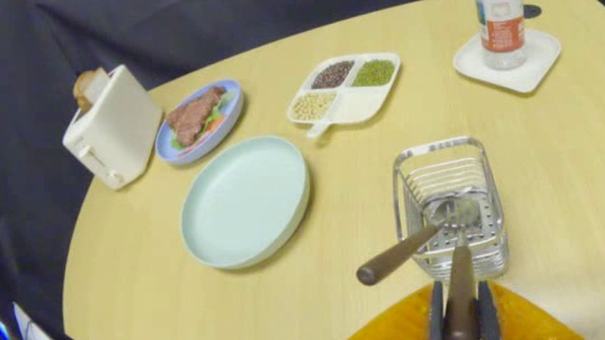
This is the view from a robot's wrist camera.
What's the camera-distance offset of the point at (179,71) beyond the point at (587,28)? Reply in plain English. -> Relative to the camera, the point at (179,71) is deeper than the point at (587,28) by 652 mm.
Who is nearer to the camera, the point at (384,148) or the point at (185,126)? Reply in plain English. -> Comparing the point at (384,148) and the point at (185,126), the smaller distance from the camera belongs to the point at (384,148).
How far from the point at (185,126) is the plate at (245,200)? Reply in plain English. -> The actual distance between the plate at (245,200) and the point at (185,126) is close to 260 mm.
